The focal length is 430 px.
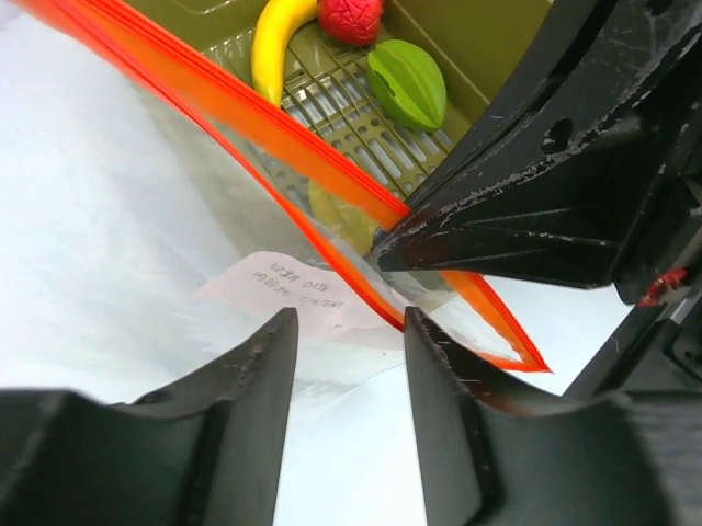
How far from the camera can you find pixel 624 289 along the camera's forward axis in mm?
131

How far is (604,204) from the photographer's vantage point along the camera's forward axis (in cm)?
12.7

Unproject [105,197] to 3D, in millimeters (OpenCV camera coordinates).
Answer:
(-244, -63, 417)

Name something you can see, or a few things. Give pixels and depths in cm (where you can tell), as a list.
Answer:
- clear zip-top bag [165,197]
- red fruit [351,16]: 41.7 cm
- yellow banana [274,44]: 42.1 cm

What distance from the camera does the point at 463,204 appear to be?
0.13 metres

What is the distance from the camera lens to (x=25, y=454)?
0.105ft

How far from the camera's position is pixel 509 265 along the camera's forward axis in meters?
0.14

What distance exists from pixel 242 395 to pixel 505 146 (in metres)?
0.09

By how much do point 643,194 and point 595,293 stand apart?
345 millimetres

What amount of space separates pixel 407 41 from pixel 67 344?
448 millimetres

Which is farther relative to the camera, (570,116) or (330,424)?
(330,424)

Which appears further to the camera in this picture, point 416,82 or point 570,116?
point 416,82

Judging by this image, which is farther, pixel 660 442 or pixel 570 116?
pixel 570 116

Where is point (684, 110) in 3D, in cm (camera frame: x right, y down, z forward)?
(7.6, -3.4, 9.3)

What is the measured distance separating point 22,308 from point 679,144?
477mm

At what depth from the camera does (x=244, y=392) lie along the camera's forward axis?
0.258 feet

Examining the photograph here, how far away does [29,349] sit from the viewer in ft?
1.21

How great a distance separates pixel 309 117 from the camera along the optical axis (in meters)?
0.43
